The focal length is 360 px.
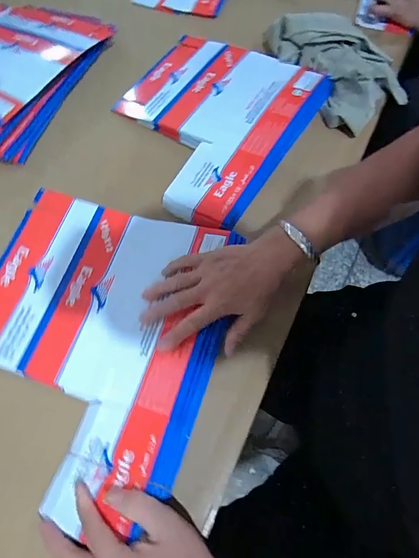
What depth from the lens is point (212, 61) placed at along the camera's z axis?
2.009 ft

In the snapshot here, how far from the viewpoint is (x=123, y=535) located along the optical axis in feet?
1.053

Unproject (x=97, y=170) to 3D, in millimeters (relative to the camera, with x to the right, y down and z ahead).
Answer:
(-183, -179, 561)

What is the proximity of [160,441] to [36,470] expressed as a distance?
0.181 meters

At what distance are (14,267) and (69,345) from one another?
135 millimetres

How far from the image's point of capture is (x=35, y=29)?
622 millimetres

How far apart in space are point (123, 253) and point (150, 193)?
154 millimetres

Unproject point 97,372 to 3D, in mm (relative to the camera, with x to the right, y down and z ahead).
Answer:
(-130, 105, 414)

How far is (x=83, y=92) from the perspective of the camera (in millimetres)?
571

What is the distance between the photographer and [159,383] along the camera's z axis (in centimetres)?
38.6

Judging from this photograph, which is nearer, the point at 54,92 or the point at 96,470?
the point at 96,470

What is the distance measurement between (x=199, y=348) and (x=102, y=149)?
372mm

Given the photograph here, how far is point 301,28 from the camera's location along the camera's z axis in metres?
0.595

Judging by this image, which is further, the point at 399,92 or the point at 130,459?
the point at 399,92

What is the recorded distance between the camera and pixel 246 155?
1.666 ft

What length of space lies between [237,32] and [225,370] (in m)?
0.727

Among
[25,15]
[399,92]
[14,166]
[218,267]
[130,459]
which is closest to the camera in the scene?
[130,459]

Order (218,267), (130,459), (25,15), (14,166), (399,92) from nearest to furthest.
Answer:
(130,459), (218,267), (14,166), (399,92), (25,15)

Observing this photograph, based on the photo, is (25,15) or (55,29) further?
(25,15)

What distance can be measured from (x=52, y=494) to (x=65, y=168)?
1.436 ft

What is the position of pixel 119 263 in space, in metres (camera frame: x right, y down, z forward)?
(-0.119, -0.024, 0.465)

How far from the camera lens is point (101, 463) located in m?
0.360

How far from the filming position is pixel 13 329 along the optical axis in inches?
16.88
